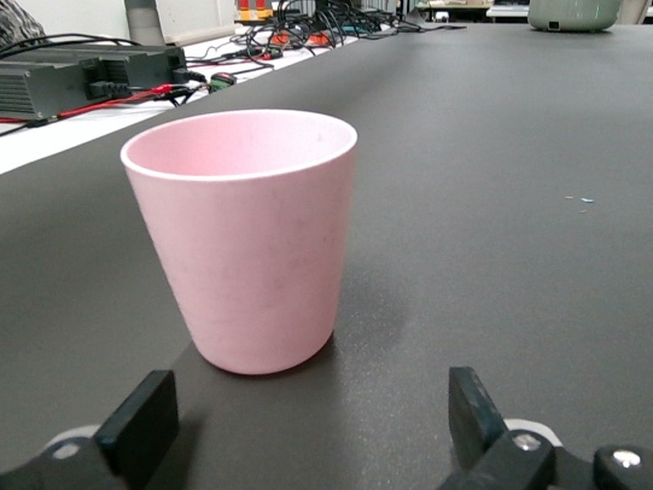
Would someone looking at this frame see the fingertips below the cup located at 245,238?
Yes.
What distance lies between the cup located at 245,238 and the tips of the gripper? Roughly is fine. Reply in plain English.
Distance from the claw tips to the cup located at 245,238 is estimated at 0.07 m.
